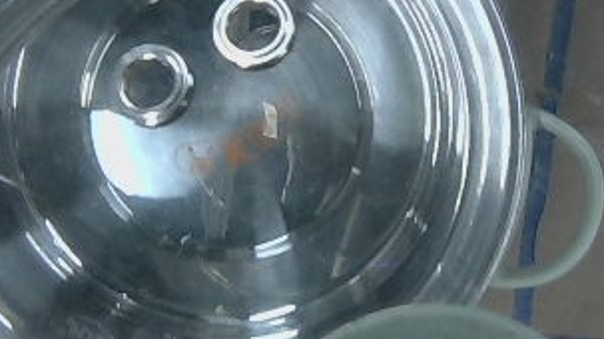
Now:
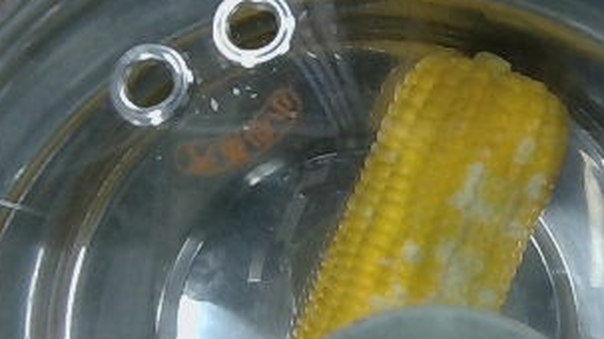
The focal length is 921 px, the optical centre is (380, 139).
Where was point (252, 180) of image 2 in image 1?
[156, 0]
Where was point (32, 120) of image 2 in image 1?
out of view
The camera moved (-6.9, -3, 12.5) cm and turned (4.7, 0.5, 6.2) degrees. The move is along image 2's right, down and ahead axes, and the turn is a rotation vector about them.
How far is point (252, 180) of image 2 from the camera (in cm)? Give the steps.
Match in image 1: (156, 0)
Lens distortion: small
With the camera's turn undone = (156, 0) rotated by (-4.7, -0.5, -6.2) degrees = (140, 101)
Shift in x = 140 - 252 = -112 px
Pixels from centre = 140 - 380 = -240 px
Depth = (focal length · move right - pixels from centre · move ahead) / shift = (921 · (-6.9) - (-240) · 12.5) / (-112) = (-6354.9 - (-3000)) / (-112) = -3354.9 / (-112) = 30.0 cm
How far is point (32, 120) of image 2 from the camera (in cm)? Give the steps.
Match in image 1: out of view, so can't triangulate
Depth ≈ 20.7 cm
